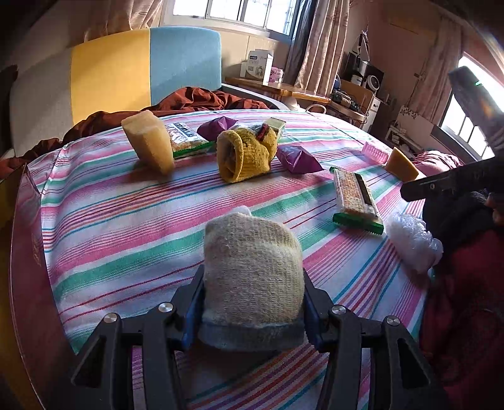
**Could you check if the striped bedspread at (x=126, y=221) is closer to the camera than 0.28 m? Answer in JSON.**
{"answer": true}

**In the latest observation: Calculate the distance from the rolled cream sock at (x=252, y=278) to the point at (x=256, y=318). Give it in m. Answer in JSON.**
{"answer_m": 0.019}

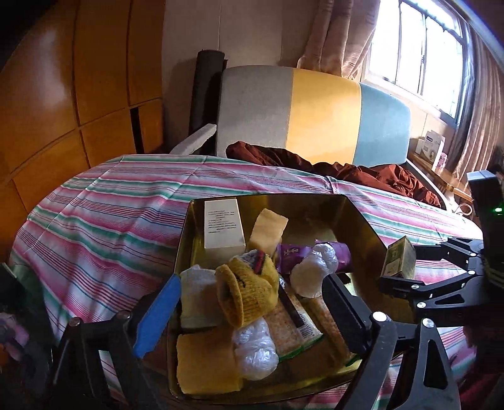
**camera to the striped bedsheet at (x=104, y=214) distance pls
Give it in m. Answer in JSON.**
{"answer_m": 0.335}

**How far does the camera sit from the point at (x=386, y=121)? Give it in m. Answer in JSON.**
{"answer_m": 0.774}

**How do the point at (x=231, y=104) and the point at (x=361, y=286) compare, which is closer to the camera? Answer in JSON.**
{"answer": "point at (x=361, y=286)"}

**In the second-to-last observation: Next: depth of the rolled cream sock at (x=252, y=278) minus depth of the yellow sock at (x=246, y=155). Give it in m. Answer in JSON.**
{"answer_m": -0.103}

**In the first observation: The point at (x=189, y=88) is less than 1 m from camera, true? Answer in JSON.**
{"answer": true}

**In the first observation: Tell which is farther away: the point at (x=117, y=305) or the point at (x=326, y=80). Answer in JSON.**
{"answer": "point at (x=326, y=80)"}

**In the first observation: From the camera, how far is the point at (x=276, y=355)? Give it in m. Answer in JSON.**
{"answer_m": 0.091}

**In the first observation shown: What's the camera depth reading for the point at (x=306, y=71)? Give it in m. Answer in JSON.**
{"answer_m": 1.199}

